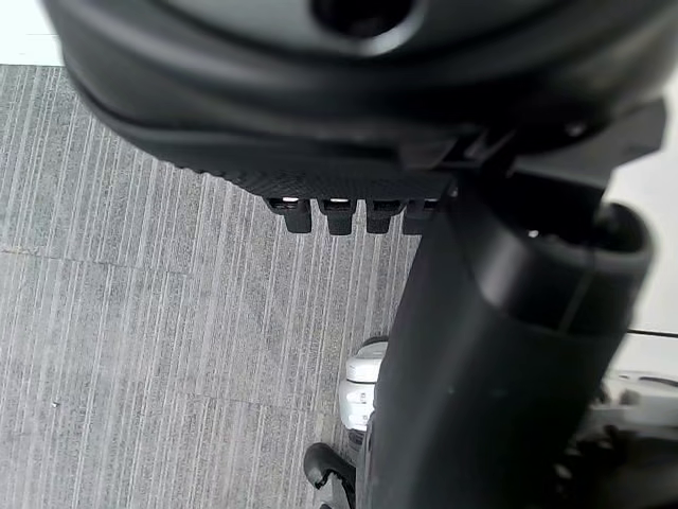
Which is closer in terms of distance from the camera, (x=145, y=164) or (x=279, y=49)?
(x=279, y=49)

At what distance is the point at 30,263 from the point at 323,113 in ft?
2.912

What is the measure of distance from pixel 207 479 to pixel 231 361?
0.226 metres

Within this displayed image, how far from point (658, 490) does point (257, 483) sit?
2.232ft

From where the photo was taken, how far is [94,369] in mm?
622

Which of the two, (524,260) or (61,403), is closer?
(524,260)

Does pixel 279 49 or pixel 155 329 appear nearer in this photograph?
pixel 279 49

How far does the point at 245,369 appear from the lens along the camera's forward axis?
61.1 centimetres

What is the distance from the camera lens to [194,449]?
60.5cm

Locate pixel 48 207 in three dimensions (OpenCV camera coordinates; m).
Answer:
(-0.630, -0.131, 0.648)

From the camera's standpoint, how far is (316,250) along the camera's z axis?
621 mm

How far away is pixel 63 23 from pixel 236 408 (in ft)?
2.183

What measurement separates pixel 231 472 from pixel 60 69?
915 mm

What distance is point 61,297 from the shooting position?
2.080ft

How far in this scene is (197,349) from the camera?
0.617 meters

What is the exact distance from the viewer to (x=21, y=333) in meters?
0.632

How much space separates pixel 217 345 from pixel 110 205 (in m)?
0.361

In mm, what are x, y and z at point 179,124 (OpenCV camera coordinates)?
(-27, -23, 49)

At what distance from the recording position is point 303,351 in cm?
60.8

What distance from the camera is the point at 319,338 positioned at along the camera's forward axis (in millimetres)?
608

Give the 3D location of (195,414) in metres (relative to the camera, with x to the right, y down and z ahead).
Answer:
(-0.303, 0.275, 0.609)
